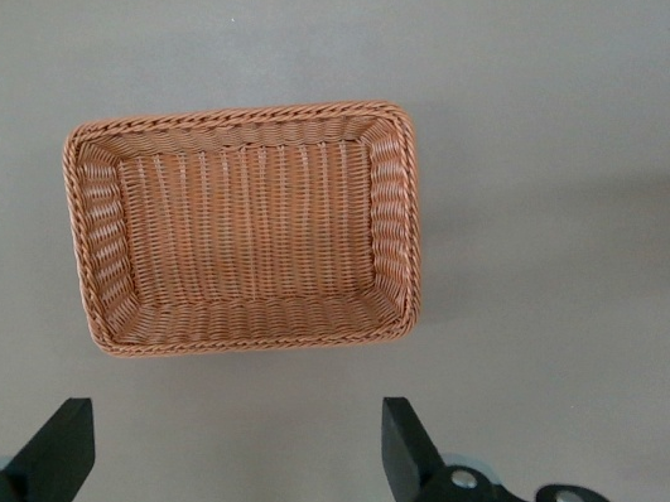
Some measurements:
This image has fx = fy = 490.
find the forward offset of the brown basket at (236,230) from the fingertips along the tool axis
=> 0.381 meters
The brown basket at (236,230) right of the gripper? (Y/N)
=> N
